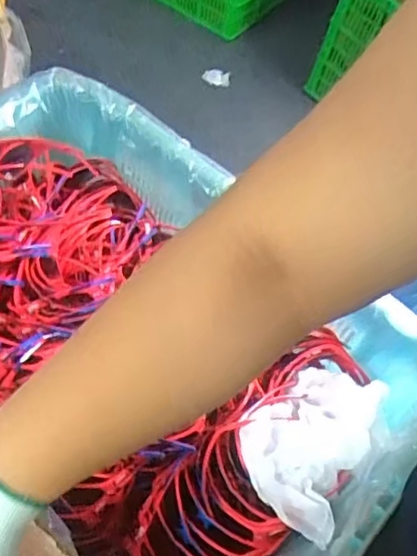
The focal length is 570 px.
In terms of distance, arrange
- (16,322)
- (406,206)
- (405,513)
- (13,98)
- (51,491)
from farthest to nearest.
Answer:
(13,98)
(16,322)
(405,513)
(51,491)
(406,206)

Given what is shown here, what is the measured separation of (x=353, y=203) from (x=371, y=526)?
1.225 feet

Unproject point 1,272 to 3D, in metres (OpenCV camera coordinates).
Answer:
(-0.264, -0.005, 0.706)

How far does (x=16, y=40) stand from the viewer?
1443mm

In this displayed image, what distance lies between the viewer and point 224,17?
2334mm

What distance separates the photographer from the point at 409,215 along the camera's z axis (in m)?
0.264

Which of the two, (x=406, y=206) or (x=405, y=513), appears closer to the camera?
(x=406, y=206)

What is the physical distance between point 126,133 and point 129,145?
1.7 cm

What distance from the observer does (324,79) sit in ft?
7.240

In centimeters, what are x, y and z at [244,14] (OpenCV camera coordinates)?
(12.2, -100.9, 241.3)

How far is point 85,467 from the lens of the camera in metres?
0.316

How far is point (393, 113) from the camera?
0.838 ft

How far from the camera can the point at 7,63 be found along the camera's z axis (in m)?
1.262

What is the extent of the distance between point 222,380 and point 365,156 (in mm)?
141

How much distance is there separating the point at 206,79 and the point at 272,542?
1876 millimetres

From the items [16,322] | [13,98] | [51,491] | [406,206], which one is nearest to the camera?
[406,206]

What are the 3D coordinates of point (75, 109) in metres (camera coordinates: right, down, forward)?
(-0.184, -0.224, 0.791)

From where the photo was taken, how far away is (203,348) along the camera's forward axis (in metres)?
0.315

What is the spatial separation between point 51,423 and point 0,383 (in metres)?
0.326

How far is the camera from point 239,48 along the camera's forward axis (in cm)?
239.6

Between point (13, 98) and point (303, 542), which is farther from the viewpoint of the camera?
point (13, 98)

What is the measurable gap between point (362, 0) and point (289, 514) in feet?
6.365

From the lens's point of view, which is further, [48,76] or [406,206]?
[48,76]
